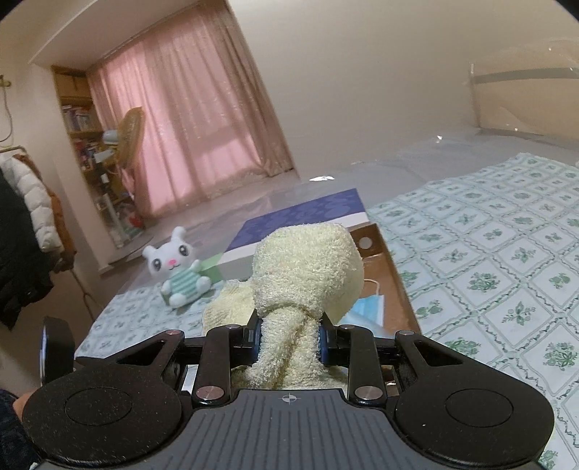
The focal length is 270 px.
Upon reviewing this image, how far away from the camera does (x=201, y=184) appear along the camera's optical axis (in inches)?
82.12

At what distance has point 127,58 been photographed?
1615 mm

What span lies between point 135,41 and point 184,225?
180.6 centimetres

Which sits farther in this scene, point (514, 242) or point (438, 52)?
point (438, 52)

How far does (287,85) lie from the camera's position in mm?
1196

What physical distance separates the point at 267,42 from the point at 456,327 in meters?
1.455

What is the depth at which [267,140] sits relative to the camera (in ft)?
6.357

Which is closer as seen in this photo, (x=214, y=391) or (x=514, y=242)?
(x=214, y=391)

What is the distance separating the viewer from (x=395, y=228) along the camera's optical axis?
56.3cm

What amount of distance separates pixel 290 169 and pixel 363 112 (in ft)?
2.791

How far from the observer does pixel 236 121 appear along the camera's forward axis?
1928 mm

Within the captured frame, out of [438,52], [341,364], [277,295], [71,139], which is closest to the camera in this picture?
[341,364]

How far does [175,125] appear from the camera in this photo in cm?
191.3

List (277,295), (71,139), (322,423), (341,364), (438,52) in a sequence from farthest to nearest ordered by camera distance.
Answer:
(71,139)
(438,52)
(277,295)
(341,364)
(322,423)

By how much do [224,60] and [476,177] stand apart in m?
1.956

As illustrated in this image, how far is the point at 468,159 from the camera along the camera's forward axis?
2.644 ft

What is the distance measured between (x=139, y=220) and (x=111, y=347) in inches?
72.83

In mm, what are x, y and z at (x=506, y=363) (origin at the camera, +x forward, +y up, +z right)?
(204, -124, 239)

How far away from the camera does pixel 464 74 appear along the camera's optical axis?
3.710 ft

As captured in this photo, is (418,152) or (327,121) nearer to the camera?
(418,152)

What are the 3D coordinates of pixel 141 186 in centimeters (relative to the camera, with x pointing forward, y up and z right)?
(207.3, 55.2, -127.8)

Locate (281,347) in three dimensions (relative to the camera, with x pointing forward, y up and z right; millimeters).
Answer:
(99, -37, -3)

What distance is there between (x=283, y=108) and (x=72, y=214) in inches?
59.03
